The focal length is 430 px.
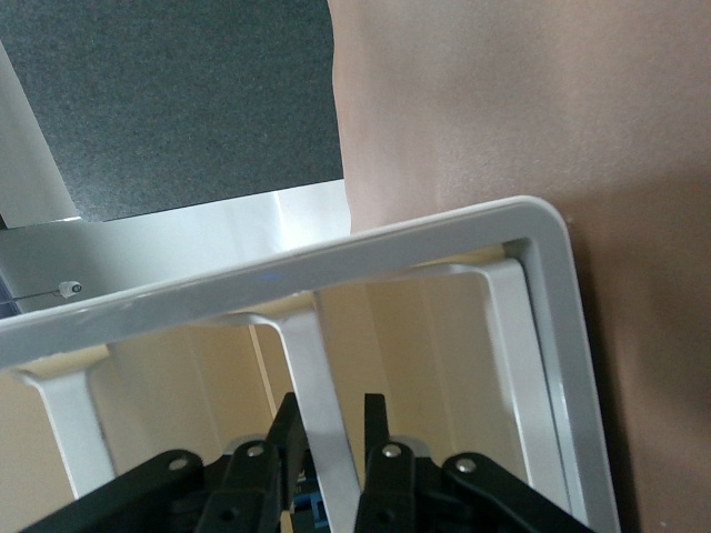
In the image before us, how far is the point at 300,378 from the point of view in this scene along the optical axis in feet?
0.418

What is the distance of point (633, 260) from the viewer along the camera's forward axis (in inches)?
4.73

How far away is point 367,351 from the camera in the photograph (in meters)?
0.238

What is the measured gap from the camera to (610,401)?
142 millimetres

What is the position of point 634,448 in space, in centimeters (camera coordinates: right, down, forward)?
(8.7, 5.6, 13.5)

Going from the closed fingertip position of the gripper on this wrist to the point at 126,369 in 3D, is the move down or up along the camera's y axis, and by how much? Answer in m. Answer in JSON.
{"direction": "up", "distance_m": 0.031}

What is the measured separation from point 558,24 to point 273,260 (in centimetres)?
11.2

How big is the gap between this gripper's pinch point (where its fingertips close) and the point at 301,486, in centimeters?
3.3

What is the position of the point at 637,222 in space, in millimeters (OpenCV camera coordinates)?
(76, -13, 116)

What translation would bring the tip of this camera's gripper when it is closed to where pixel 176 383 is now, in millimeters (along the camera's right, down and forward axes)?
(-62, -18, 4)

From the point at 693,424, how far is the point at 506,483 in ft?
0.176

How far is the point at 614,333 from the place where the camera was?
0.134m

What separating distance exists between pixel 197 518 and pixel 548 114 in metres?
0.159

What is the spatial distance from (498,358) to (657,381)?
44mm

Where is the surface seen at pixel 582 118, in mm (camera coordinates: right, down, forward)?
(67, -46, 128)

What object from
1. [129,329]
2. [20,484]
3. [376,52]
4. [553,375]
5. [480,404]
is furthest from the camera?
[376,52]

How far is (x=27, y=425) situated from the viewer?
14.3 cm

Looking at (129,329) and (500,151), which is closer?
(129,329)

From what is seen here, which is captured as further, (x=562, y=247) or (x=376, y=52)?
(x=376, y=52)

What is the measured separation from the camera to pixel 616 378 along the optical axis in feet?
0.450

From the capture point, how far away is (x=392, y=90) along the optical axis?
0.990 feet

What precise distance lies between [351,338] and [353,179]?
310 mm

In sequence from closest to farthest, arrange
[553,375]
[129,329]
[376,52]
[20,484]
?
[129,329] < [553,375] < [20,484] < [376,52]

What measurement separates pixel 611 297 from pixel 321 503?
13.8 centimetres

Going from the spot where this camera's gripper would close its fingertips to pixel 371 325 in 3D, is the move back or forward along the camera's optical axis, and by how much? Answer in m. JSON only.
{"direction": "forward", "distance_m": 0.072}

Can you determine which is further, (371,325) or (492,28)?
(371,325)

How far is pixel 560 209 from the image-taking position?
0.484 ft
